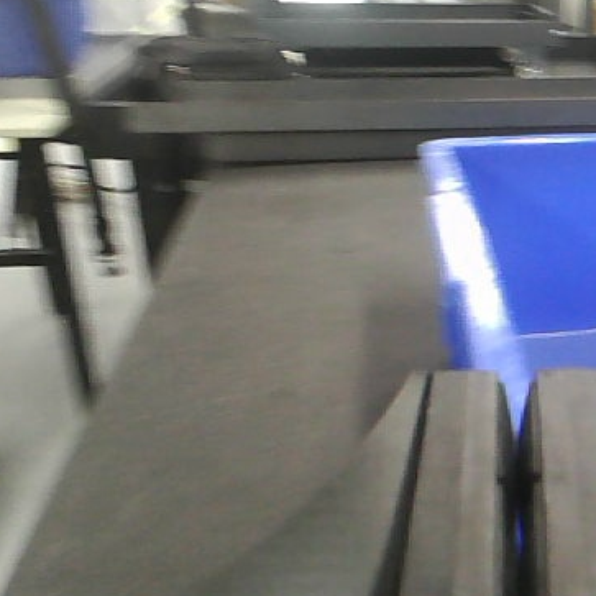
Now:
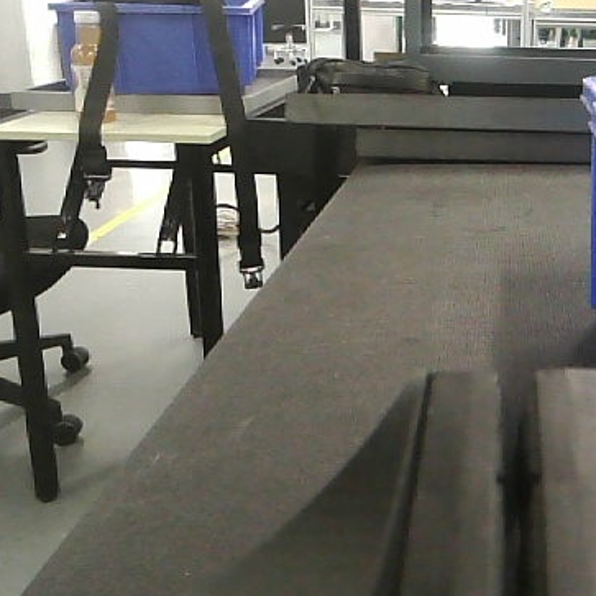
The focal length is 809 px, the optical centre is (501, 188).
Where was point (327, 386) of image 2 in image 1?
[208, 455]
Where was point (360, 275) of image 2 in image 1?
[228, 313]
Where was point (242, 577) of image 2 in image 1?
on the gripper
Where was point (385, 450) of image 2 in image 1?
on the gripper
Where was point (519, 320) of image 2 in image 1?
[385, 357]
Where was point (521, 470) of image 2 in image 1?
on the gripper
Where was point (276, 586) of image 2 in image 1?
on the gripper
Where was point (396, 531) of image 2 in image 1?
on the gripper
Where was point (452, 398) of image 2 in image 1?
on the gripper
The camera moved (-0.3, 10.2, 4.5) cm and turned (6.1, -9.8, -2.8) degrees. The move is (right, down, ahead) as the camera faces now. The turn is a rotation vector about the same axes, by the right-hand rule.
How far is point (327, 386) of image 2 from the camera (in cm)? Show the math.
Match in image 1: (208, 455)
Lens distortion: small
Without the rotation = (208, 455) rotated by (-6.1, 9.8, 2.8) degrees = (334, 528)
Shift in y = 528 - 386 = 142 px
Pixels from centre = 528 - 188 = 340 px
Depth = (focal length * move down - pixels from centre * move ahead) / shift = (809 * 10.2 - 340 * 4.5) / 142 = (8251.8 - 1530) / 142 = 6721.8 / 142 = 47.3 cm
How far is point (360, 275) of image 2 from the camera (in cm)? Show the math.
Match in image 1: (228, 313)
Lens distortion: small
Without the rotation = (228, 313) rotated by (-6.1, 9.8, 2.8) degrees = (363, 386)
Shift in y = 386 - 275 = 111 px
Pixels from centre = 386 - 188 = 198 px
Depth = (focal length * move down - pixels from centre * move ahead) / shift = (809 * 10.2 - 198 * 4.5) / 111 = (8251.8 - 891) / 111 = 7360.8 / 111 = 66.3 cm
